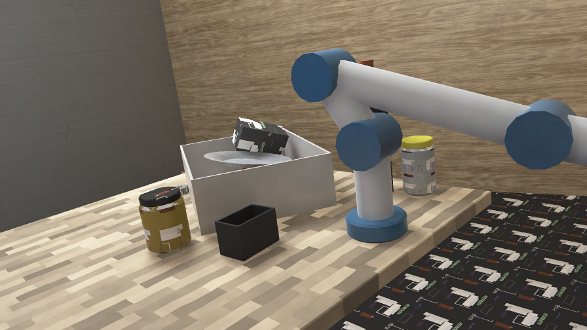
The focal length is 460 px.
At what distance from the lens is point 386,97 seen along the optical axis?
75.7 cm

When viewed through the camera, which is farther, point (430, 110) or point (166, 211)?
point (166, 211)

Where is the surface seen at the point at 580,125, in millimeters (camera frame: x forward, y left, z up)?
(634, -393, 54)

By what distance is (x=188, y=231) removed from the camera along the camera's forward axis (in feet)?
2.989

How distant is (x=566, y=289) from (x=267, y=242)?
5.716ft

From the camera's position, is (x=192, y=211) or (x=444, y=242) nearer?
(x=192, y=211)

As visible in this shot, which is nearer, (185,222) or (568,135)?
(568,135)

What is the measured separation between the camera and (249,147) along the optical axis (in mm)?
1215

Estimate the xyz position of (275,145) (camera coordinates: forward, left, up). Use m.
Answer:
(1.234, 0.048, 0.051)

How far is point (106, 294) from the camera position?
2.482ft

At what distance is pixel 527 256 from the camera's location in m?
2.330

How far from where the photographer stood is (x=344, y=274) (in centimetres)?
72.4

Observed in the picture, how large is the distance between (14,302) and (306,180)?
0.574 metres

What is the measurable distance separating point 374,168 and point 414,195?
0.260 meters

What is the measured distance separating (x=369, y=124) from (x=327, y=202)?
29.0 centimetres

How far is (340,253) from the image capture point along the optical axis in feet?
2.619

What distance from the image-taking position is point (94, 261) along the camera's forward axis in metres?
0.893
